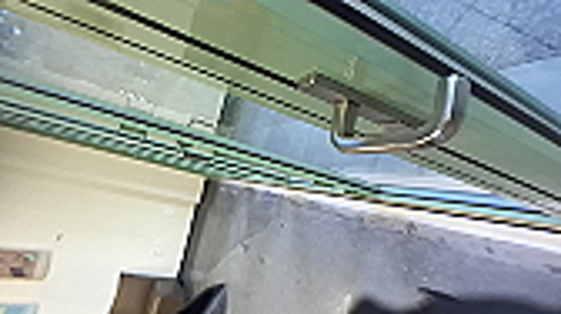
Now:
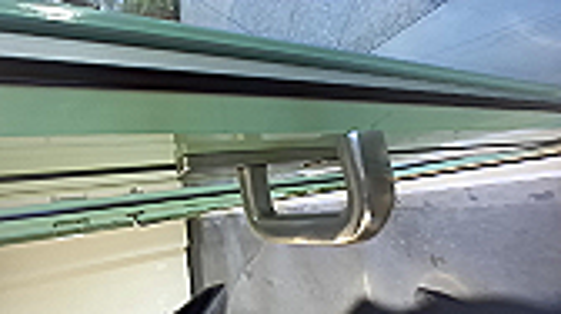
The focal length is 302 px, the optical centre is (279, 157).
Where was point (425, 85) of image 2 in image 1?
[502, 94]
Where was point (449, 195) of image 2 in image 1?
[467, 240]
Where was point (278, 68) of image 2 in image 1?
[411, 35]
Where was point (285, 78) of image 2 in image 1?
[413, 43]
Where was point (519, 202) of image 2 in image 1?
[533, 268]
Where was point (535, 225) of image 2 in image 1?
[541, 294]
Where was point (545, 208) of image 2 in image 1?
[557, 282]
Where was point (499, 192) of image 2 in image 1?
[517, 252]
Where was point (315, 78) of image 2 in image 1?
[431, 52]
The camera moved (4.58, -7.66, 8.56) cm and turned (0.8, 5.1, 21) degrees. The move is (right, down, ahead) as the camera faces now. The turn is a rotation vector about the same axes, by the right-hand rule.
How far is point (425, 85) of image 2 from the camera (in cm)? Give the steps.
Same point in image 1: (502, 94)
Lens distortion: small
With the camera's turn undone = (502, 94) rotated by (-0.8, -5.1, -21) degrees = (429, 35)
Disparity in y = 35 − 85 = -50 px
Pixels from centre = 35 − 157 = -122 px
Depth = (focal length × move down − pixels from centre × move ahead) / disparity = (302 × (-7.66) − (-122) × 8.56) / (-50) = (-2313.32 − (-1044.32)) / (-50) = -1269 / (-50) = 25.4 cm
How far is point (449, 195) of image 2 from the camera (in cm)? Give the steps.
Same point in image 1: (467, 240)
Lens distortion: small
With the camera's turn undone = (467, 240) rotated by (-0.8, -5.1, -21) degrees = (449, 175)
Disparity in y = 175 − 195 = -20 px
Pixels from centre = 175 − 157 = 18 px
Depth = (focal length × move down − pixels from centre × move ahead) / disparity = (302 × (-7.66) − 18 × 8.56) / (-20) = (-2313.32 − 154.08) / (-20) = -2467.4 / (-20) = 123.4 cm
